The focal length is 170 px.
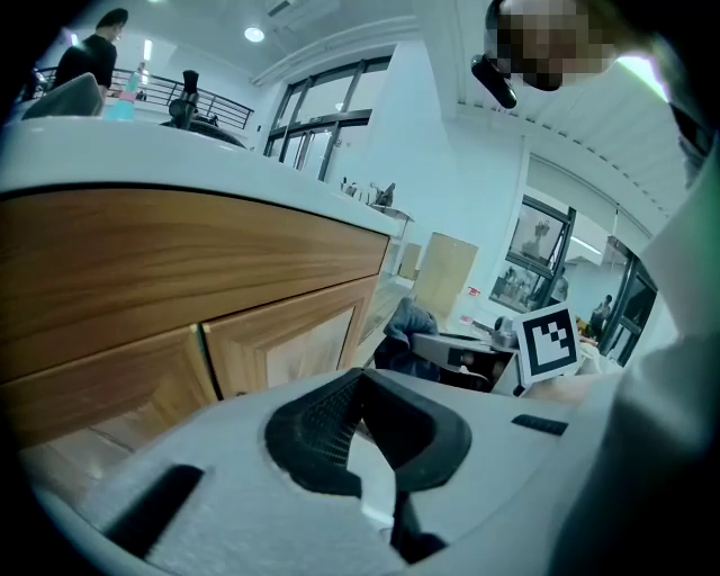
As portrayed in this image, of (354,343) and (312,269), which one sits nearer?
(312,269)

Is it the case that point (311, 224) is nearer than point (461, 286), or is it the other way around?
point (311, 224)

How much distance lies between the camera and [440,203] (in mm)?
2005

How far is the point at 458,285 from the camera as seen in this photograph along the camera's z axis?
6.775 feet

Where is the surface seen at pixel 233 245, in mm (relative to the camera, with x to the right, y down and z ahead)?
(-74, -24, 85)

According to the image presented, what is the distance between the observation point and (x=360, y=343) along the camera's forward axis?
2.896 feet

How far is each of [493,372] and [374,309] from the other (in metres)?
1.188

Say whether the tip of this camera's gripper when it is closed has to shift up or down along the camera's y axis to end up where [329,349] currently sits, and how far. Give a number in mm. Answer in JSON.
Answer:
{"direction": "down", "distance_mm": 53}

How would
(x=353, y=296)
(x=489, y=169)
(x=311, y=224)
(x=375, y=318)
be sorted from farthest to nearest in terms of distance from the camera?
(x=489, y=169), (x=375, y=318), (x=353, y=296), (x=311, y=224)

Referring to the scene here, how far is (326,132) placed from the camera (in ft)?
9.601

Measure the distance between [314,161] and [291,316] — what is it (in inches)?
166.20

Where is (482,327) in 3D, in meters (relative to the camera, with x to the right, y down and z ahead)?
(1.675, 0.579, 2.004)

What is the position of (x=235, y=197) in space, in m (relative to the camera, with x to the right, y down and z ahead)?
(-0.069, -0.050, 0.076)

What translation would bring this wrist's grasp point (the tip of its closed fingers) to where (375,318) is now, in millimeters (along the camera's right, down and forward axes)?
(101, 182, 1076)

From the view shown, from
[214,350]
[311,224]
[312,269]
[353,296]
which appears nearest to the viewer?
[214,350]

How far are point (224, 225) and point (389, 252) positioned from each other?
2.235 m

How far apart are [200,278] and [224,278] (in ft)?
0.048

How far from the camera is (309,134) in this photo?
3088mm

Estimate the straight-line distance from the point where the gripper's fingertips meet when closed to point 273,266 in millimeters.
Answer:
99

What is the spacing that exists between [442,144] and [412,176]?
64.4 cm

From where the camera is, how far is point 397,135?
204.4 centimetres

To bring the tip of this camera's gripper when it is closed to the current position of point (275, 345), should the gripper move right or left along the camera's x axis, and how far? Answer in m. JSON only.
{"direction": "left", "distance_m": 0.089}

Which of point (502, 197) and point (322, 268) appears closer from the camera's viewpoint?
point (322, 268)

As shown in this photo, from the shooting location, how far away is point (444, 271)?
2.121 m

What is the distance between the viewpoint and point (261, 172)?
0.080 m

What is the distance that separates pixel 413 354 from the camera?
20.0 centimetres

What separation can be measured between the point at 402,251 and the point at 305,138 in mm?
3637
